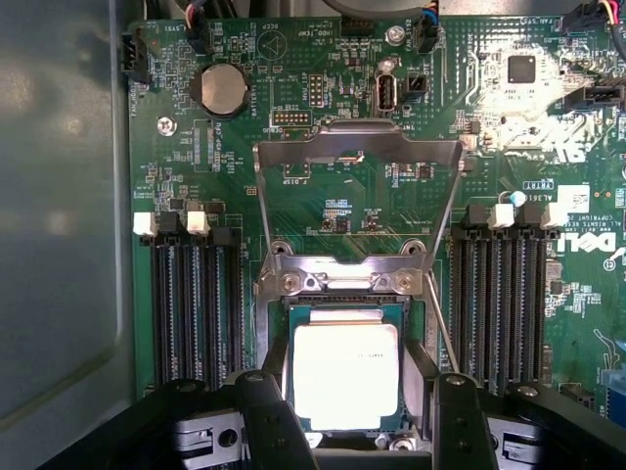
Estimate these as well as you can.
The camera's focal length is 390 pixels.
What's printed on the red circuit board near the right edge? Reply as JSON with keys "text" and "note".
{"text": "DELL", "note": "The circuit board is green, not red."}
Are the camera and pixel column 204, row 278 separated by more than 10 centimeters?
Yep
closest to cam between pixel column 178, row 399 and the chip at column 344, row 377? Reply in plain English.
Looks like pixel column 178, row 399.
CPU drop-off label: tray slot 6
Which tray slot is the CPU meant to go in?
Tray slot 6
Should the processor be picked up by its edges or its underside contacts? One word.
Edges
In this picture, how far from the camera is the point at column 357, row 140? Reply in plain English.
Its depth is about 10.6 centimeters.
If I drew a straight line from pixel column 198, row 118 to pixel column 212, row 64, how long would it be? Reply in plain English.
It's about 2.3 centimeters.
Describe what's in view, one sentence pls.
A top-down view of a computer motherboard with a processor in an open socket, memory slots on both sides, and black gripper parts along the bottom edge.
